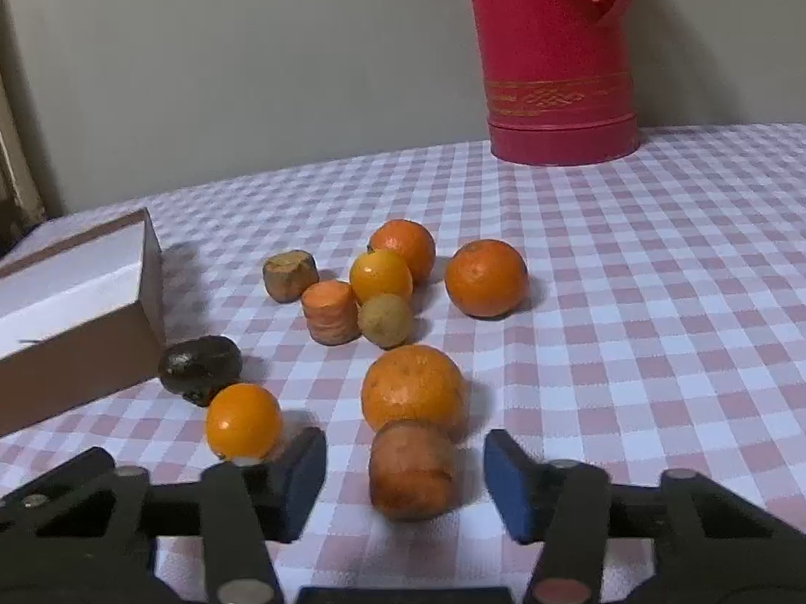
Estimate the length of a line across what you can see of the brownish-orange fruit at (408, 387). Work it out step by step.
True size ≈ 3.8 cm
Endpoints: (362, 384), (467, 393)
Apparent size = √((467 − 362)² + (393 − 384)²) = 105 px
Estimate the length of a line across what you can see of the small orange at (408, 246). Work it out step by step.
True size ≈ 3.6 cm
Endpoints: (382, 226), (433, 266)
Apparent size = √((433 − 382)² + (266 − 226)²) = 65 px
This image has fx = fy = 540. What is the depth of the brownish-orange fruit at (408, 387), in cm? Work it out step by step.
Distance from the camera = focal length × true size / apparent size = 540 × 3.8 / 105 = 19.5 cm
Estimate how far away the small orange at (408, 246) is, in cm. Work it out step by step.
Distance from the camera = focal length × true size / apparent size = 540 × 3.6 / 65 = 29.9 cm
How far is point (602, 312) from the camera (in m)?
0.255
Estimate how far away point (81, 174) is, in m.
0.706
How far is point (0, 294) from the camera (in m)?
0.385
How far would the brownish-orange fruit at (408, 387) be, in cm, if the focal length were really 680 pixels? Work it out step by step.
Distance from the camera = focal length × true size / apparent size = 680 × 3.8 / 105 = 24.6 cm
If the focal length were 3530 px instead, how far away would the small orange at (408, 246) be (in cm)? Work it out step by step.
Distance from the camera = focal length × true size / apparent size = 3530 × 3.6 / 65 = 195.5 cm
